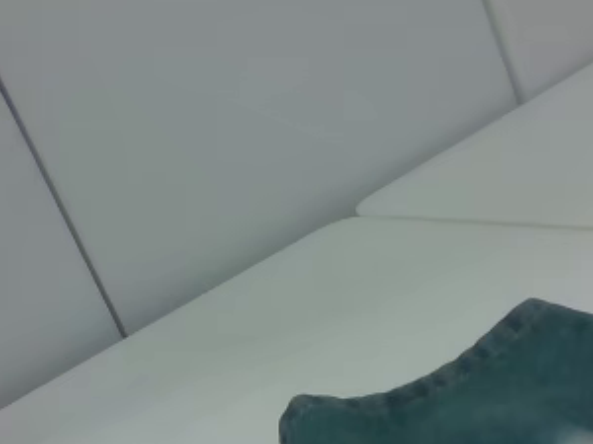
**From the camera, how far is point column 254, row 72? Reply in plain English.**
902 millimeters.

**Estimate depth: point column 74, row 385. Reply in plain English.**
800 millimeters from the camera.

**Give the 3D distance separating point column 161, row 310 and point column 182, row 150. Reply in plain English.**
Somewhere around 120 millimeters.

**Estimate the real-world distance between point column 315, row 66 and point column 76, row 198. Reply in plain English.**
Approximately 213 millimeters.

**Estimate the camera's range to point column 439, row 231. Reply in plain English.**
It's roughly 796 millimeters from the lens.

**In this picture, how far from the camera is point column 161, row 310? Reply in plain English.**
It's 883 millimeters away.

**Find the depth of point column 315, row 66. Reply in plain English.**
Approximately 924 millimeters.

